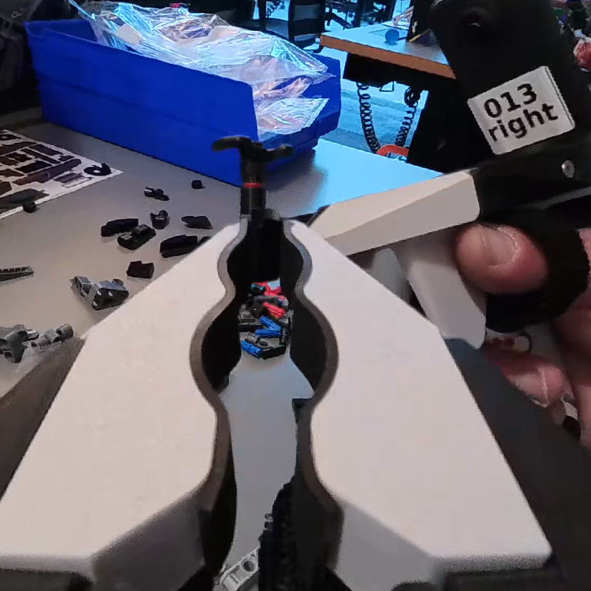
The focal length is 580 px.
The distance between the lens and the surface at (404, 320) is 10 cm.
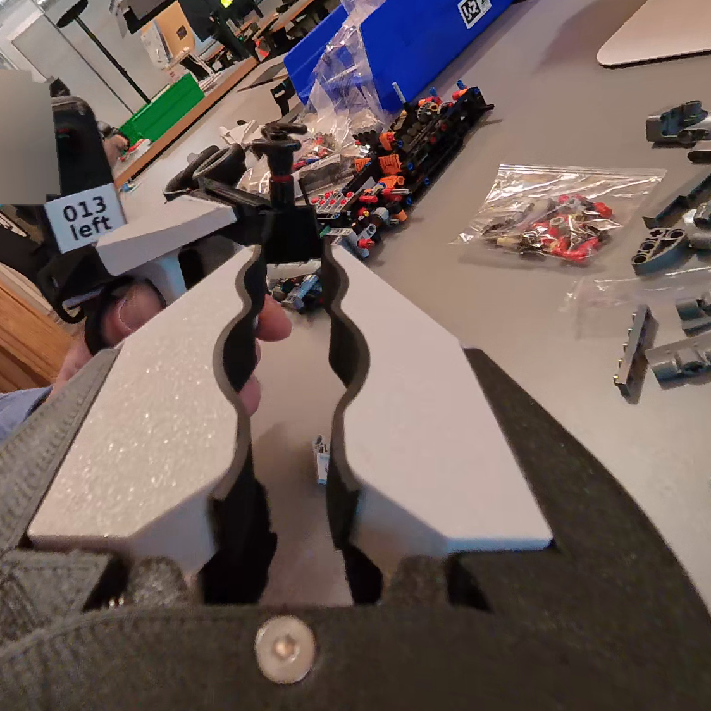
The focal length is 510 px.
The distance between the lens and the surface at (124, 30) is 164 cm.
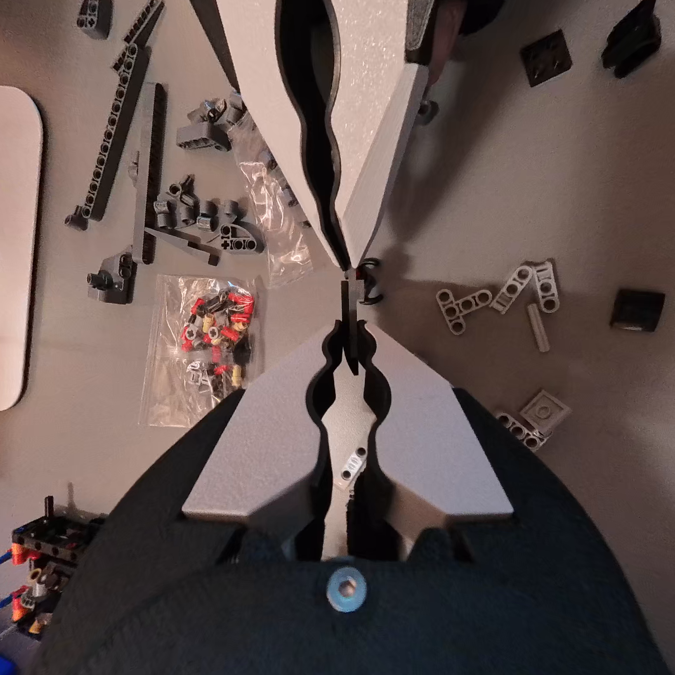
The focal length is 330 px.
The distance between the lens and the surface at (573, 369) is 15 cm.
